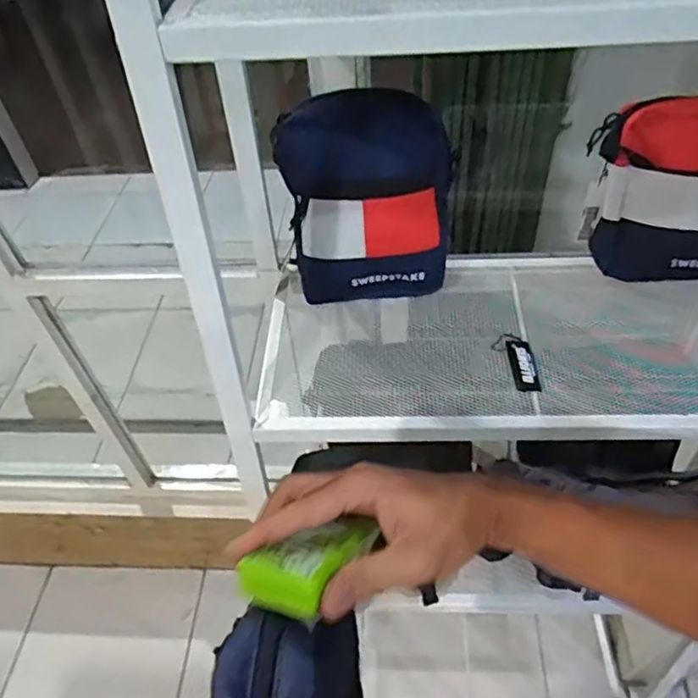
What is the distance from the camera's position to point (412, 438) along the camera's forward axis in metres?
0.568

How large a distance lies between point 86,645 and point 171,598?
20.2cm

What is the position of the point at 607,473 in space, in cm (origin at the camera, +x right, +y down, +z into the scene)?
(34.1, 16.3, 79.0)

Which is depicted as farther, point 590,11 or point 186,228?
point 186,228

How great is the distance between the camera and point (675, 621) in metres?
0.376

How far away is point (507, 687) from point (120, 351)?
4.635 ft

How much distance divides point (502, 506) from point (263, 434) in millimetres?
272

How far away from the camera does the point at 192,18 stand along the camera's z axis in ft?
1.118

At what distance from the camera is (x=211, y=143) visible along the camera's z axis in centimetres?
61.2

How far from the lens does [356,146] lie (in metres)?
0.591

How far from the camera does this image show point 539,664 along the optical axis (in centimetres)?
127.6

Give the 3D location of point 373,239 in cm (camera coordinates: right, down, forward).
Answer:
(2.5, -11.0, 59.9)

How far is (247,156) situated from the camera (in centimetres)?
61.8

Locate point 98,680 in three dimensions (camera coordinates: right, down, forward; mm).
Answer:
(-556, 737, 1334)

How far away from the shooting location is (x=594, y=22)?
12.71 inches

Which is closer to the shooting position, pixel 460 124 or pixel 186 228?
pixel 186 228

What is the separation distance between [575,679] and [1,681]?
125.2 cm

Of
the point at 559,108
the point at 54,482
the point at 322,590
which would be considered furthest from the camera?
the point at 54,482

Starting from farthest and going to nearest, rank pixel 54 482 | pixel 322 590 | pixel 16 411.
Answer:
pixel 16 411 > pixel 54 482 > pixel 322 590

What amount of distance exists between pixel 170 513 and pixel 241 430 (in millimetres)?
816

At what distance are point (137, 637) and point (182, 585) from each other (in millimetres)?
144

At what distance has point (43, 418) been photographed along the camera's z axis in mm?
1878

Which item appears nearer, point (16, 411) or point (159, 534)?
point (159, 534)
